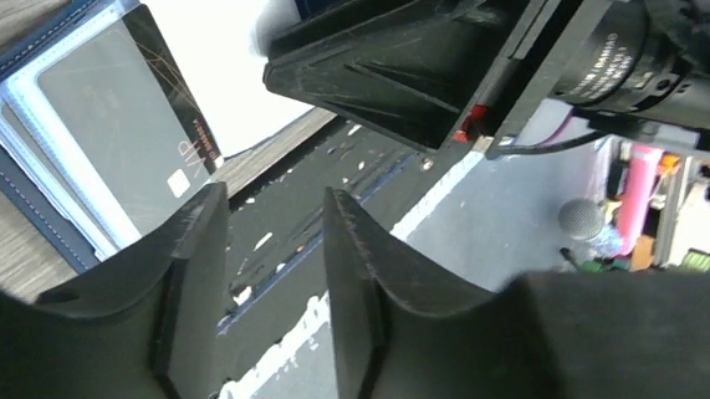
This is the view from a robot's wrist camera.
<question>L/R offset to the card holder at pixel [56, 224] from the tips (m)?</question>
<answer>left by 0.086 m</answer>
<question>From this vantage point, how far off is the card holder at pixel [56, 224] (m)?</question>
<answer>0.212 m</answer>
